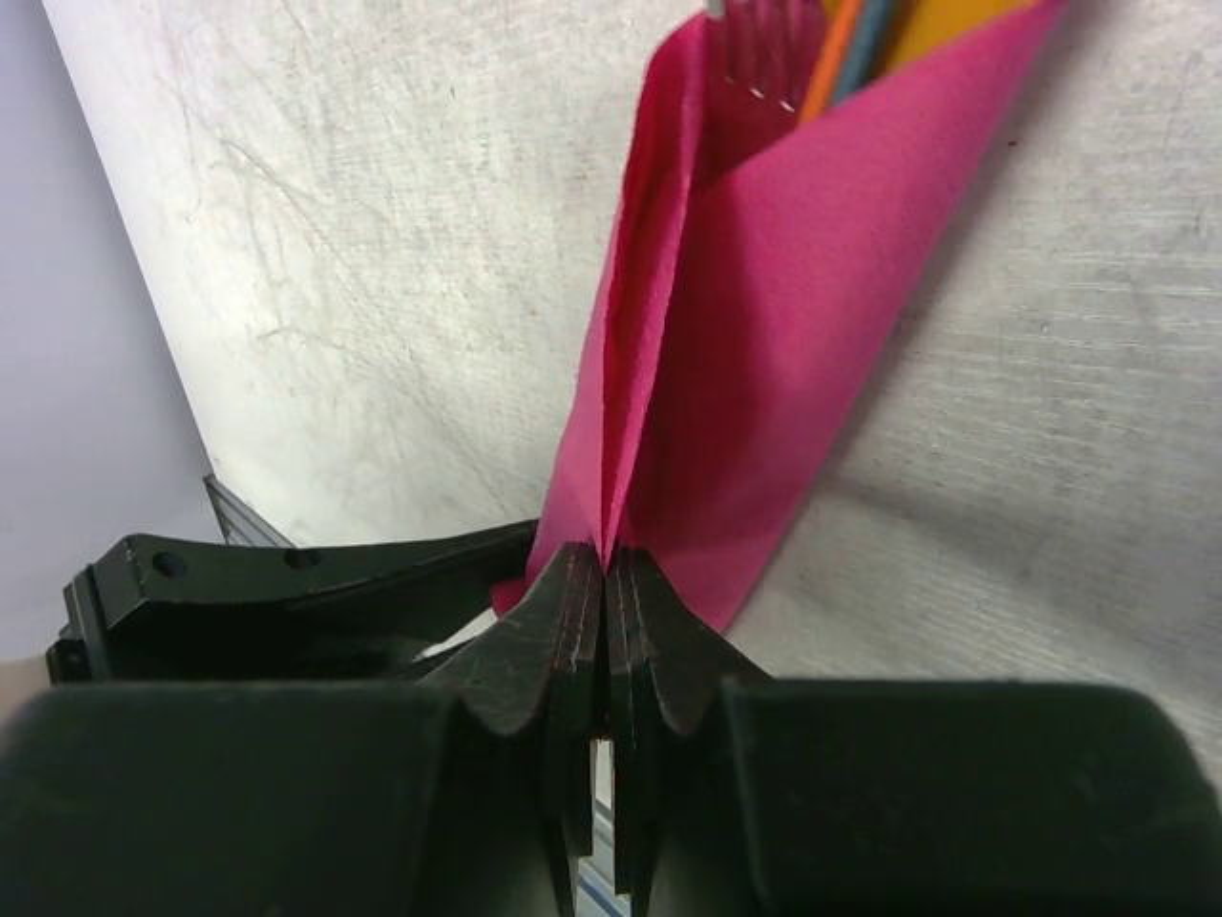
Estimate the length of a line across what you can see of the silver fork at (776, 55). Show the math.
Real span: about 1.8 cm
Edges: (713, 55), (816, 55)
Span in pixels = 816 - 713 = 103 px
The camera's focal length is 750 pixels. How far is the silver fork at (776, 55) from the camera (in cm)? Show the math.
Distance from the camera = focal length * real span / span in pixels = 750 * 1.8 / 103 = 13.1 cm
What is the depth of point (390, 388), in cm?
31.8
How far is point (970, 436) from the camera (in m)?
0.135
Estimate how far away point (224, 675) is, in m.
0.189
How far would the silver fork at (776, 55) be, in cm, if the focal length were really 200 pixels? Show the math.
Distance from the camera = focal length * real span / span in pixels = 200 * 1.8 / 103 = 3.5 cm
